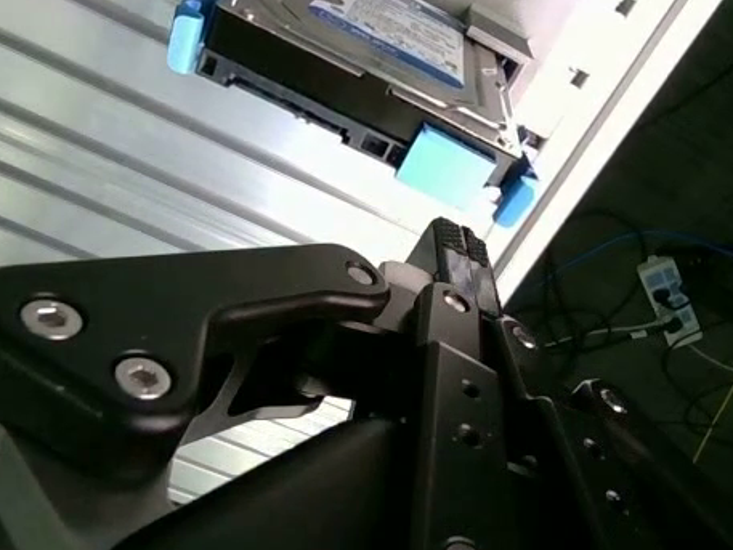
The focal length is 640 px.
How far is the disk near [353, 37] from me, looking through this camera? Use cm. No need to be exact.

About 21 cm

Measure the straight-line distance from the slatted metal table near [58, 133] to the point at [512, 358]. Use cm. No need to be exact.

About 35 cm

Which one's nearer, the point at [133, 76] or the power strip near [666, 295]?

The point at [133, 76]

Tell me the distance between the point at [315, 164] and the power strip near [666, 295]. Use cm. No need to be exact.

About 112 cm

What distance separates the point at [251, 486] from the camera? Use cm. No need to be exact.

About 7 cm

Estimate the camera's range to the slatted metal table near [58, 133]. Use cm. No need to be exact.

About 38 cm

